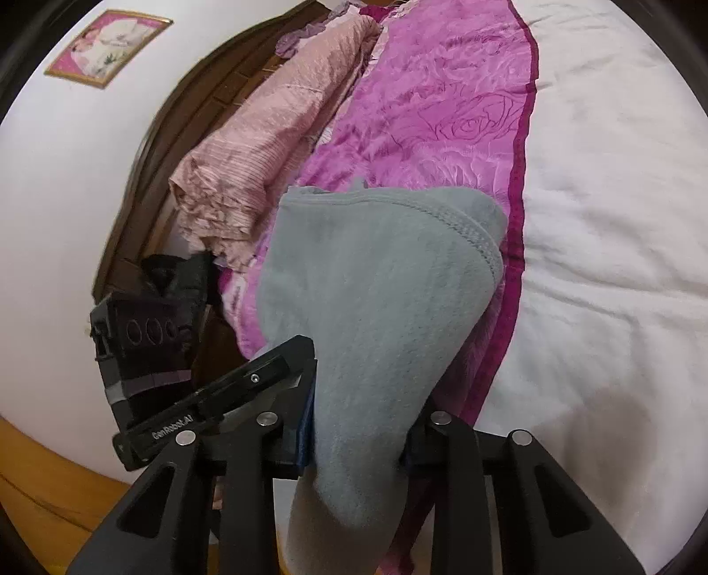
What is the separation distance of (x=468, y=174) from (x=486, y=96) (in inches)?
4.07

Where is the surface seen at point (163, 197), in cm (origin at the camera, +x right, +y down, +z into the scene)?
(-75.5, -40.0, 83.6)

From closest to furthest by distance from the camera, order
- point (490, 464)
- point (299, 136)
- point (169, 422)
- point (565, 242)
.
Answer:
point (490, 464), point (565, 242), point (169, 422), point (299, 136)

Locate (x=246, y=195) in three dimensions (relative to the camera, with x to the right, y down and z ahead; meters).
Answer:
(-0.190, -0.181, 0.433)

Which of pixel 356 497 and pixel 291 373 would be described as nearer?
pixel 356 497

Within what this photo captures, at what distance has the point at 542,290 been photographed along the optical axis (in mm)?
82

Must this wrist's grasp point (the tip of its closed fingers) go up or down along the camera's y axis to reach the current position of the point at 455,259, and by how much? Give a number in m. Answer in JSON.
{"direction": "up", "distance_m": 0.047}

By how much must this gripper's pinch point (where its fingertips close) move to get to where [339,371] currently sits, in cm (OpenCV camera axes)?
(-0.6, -1.3, -4.6)

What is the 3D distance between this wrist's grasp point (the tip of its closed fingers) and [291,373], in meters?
0.037

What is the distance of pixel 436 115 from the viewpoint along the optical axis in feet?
0.626

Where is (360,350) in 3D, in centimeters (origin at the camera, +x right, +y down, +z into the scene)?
(0.2, 1.6, 8.1)

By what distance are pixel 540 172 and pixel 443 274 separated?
86mm

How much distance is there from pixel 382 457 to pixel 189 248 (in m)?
0.954

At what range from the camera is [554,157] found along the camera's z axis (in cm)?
9.2

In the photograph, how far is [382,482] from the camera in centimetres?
7.2

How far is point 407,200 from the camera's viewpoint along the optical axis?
0.277 feet

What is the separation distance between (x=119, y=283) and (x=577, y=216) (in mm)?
1210

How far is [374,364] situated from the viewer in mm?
77

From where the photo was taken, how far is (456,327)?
0.247ft

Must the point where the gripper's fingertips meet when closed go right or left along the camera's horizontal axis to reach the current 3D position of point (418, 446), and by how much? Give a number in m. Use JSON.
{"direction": "right", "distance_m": 0.018}

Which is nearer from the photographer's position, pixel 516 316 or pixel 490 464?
pixel 490 464

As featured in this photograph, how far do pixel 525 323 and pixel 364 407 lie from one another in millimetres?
64

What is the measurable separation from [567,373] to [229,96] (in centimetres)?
141.4

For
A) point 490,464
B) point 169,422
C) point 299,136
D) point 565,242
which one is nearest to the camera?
point 490,464

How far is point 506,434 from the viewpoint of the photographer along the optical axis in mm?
75

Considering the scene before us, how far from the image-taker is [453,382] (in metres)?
0.102
